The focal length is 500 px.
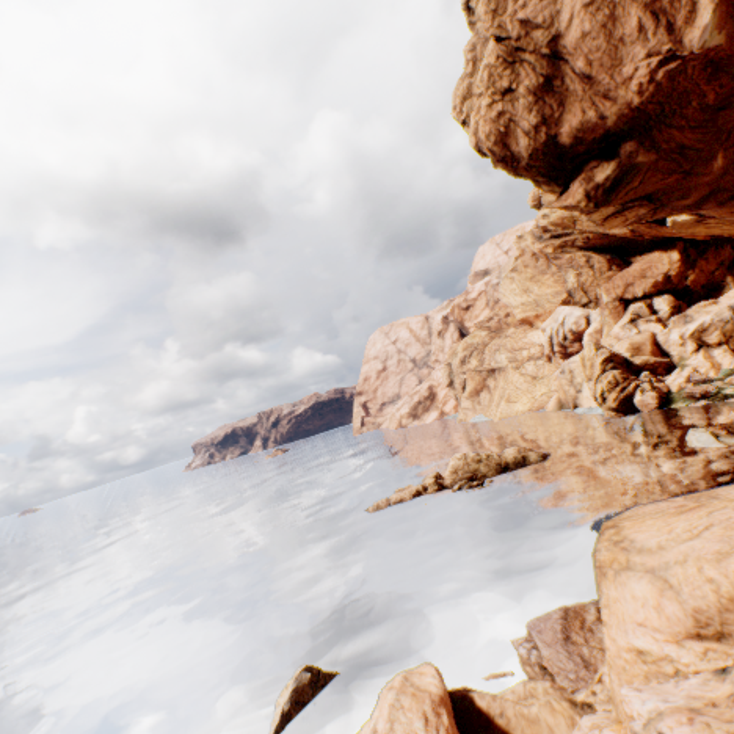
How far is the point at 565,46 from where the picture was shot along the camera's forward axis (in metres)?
28.9

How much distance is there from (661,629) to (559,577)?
19.3 metres

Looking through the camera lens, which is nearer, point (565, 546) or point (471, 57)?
point (565, 546)

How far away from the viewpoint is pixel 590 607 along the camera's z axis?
16.7 m

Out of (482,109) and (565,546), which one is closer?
(565,546)

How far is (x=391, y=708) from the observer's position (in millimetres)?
7742

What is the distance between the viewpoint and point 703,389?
166ft

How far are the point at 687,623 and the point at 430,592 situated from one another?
21645 millimetres

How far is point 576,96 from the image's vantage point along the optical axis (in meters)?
29.8

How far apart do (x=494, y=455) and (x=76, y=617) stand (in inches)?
1532

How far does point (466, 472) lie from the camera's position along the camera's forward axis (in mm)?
46409

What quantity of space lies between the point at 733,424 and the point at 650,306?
26.0 m

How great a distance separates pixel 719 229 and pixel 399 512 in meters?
39.4

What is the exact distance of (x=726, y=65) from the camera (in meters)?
24.7

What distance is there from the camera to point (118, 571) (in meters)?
52.6

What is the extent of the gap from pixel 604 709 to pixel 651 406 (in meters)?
52.4

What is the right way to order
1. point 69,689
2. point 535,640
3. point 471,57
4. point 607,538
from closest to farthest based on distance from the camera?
point 607,538 < point 535,640 < point 69,689 < point 471,57

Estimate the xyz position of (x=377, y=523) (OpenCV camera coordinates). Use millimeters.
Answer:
(674, 13197, 41968)

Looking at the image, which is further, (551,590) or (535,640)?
(551,590)

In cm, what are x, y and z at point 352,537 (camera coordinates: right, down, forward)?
(-136, 1375, 3992)

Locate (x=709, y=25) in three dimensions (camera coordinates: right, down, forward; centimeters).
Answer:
(1464, -1467, 2355)

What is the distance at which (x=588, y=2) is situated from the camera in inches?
1052

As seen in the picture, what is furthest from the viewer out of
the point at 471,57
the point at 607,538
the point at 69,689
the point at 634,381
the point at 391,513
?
the point at 634,381
